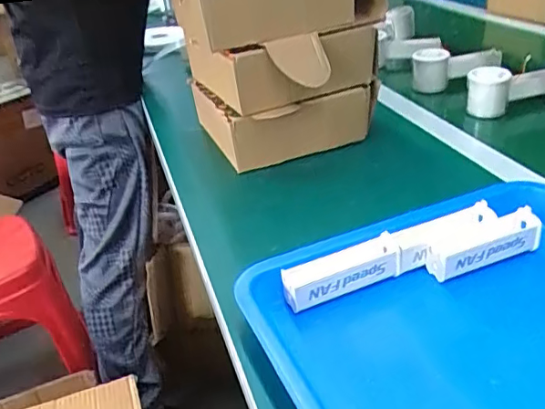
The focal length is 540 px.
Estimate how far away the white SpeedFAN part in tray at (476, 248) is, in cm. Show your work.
Endpoints: (426, 270), (541, 222)
Physical size ≈ 11.0 cm
Size in the image = √((541 - 426)² + (270 - 222)²) = 125 px
Distance from the camera = focal length · physical size / size in the image = 540 · 11.0 / 125 = 47.5 cm
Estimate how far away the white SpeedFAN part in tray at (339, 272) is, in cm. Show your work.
Endpoints: (283, 293), (399, 250)
Physical size ≈ 10.5 cm
Size in the image = √((399 - 283)² + (293 - 250)²) = 124 px
Distance from the camera = focal length · physical size / size in the image = 540 · 10.5 / 124 = 45.7 cm
